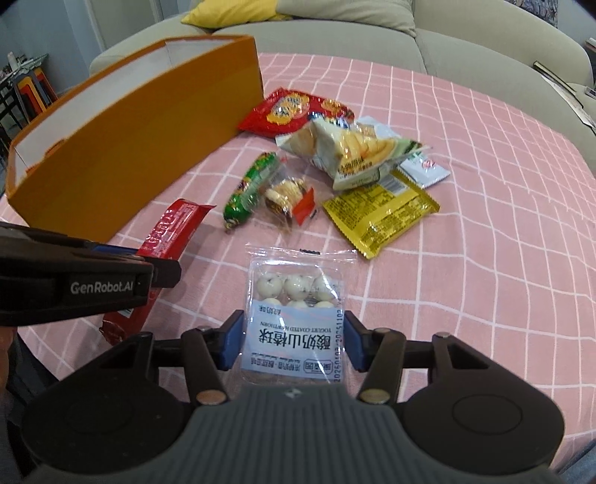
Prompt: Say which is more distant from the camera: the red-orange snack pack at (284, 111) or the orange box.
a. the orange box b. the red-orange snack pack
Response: b. the red-orange snack pack

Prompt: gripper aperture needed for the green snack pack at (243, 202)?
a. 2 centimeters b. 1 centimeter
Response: a. 2 centimeters

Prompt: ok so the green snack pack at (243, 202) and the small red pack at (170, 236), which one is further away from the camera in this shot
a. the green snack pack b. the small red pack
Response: a. the green snack pack

